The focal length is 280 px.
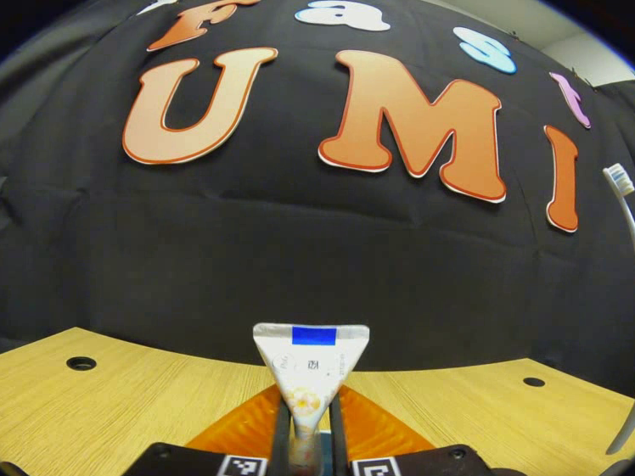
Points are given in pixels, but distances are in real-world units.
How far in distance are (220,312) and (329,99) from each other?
47.0 cm

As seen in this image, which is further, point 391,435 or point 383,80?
point 383,80

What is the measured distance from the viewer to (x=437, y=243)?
1.449ft

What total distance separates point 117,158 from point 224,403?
1.825ft

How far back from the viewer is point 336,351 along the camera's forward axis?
0.12 m

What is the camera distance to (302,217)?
0.43 m

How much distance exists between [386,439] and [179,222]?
0.46m

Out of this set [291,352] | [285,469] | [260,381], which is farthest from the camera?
[260,381]

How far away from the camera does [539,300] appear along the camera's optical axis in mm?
422

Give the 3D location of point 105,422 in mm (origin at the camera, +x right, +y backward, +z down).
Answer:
(-268, -180, 252)

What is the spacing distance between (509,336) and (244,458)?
23.08 inches

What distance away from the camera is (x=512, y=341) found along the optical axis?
429 millimetres

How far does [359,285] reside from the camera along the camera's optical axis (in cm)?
43.4

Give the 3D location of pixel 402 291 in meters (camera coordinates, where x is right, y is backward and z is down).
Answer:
(0.146, -0.437, 0.100)

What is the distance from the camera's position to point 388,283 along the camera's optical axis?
17.17 inches

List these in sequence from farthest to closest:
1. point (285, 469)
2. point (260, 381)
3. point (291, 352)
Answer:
1. point (260, 381)
2. point (291, 352)
3. point (285, 469)

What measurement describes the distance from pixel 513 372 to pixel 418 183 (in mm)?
529

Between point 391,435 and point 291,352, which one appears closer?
point 391,435

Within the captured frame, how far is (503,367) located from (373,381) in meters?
0.34

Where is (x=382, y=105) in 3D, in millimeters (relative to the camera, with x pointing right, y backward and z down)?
(119, -434, -278)

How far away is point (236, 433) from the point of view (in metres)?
0.07

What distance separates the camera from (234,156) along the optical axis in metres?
0.43

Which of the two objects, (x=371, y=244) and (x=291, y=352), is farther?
(x=371, y=244)
